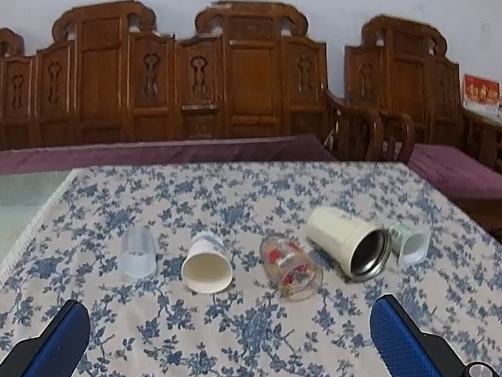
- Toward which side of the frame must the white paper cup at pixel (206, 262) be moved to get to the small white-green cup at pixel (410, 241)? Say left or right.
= right
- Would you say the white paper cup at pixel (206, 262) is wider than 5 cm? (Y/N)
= Y
